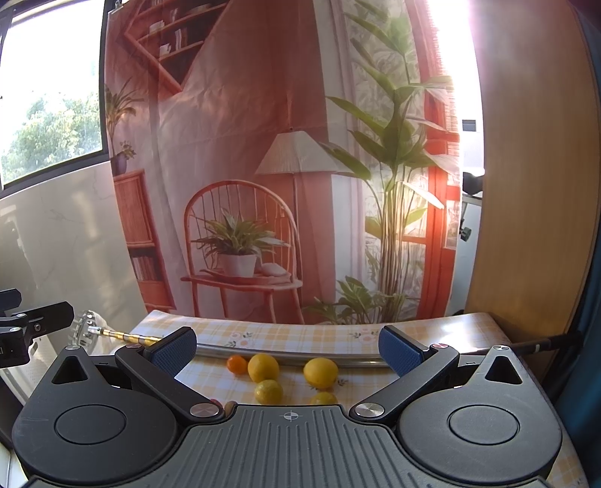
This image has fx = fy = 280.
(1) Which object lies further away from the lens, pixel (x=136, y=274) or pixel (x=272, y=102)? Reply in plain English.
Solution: From the camera's viewpoint, the farther of pixel (x=136, y=274) and pixel (x=272, y=102) is pixel (x=136, y=274).
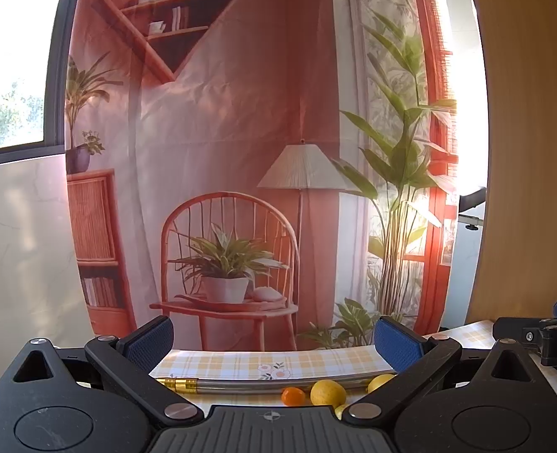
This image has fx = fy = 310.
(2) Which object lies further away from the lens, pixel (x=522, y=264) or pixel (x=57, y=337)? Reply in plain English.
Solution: From the camera's viewpoint, the farther of pixel (x=522, y=264) and pixel (x=57, y=337) is pixel (x=57, y=337).
